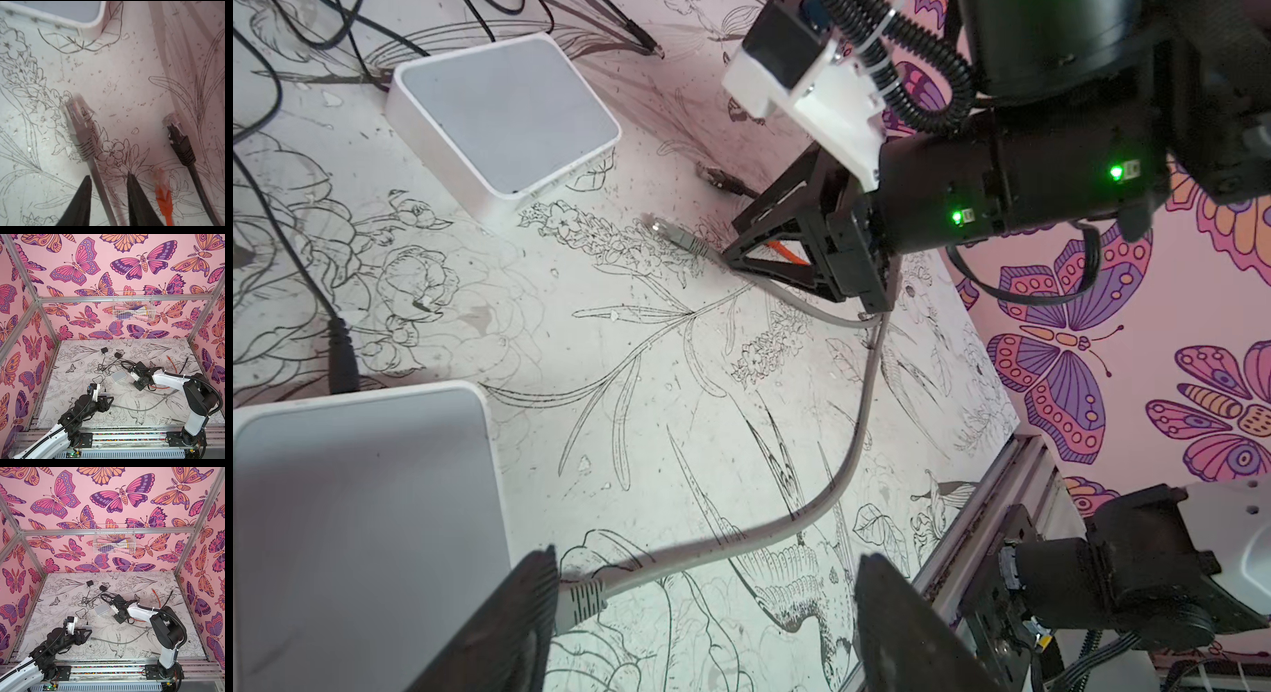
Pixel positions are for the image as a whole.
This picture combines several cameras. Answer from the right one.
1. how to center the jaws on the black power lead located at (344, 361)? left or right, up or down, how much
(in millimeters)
117 mm to the left and 5 mm up in the end effector's frame.
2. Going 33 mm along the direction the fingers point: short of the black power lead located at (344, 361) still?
yes
